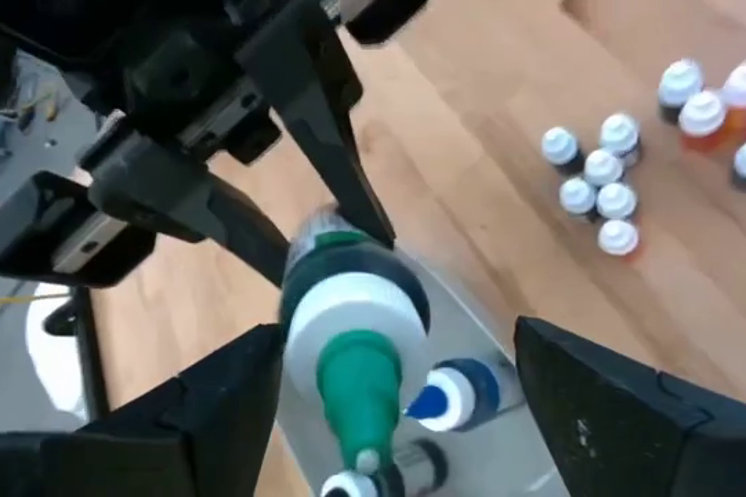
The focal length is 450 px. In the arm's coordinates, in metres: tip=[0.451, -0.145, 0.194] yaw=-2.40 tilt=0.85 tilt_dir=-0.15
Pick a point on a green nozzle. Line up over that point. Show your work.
Green nozzle: at (359, 363)
Where the gripper would land: (394, 330)
Offset right in the image ≈ 0.013 m (measured in the arm's xy plane; from this camera angle, the point appears left of the landing spot)
Offset up in the image ≈ -0.009 m
Image right, in the arm's axes = (cos(yaw), sin(yaw)) = (cos(-2.40), sin(-2.40)) = (-0.737, -0.675)
Image up, in the arm's axes = (-sin(yaw), cos(yaw)) = (0.675, -0.737)
Move = offset right × image right + offset up × image up = 0.013 × (-0.737, -0.675) + (-0.009) × (0.675, -0.737) = (-0.016, -0.002) m
Target = tip + move = (0.451, -0.145) + (-0.016, -0.002) = (0.435, -0.147) m
Length of the move = √((-0.016)² + (-0.002)²) = 0.016 m
Lined up before the move (within 0.02 m)? 0.016 < 0.02, so yes
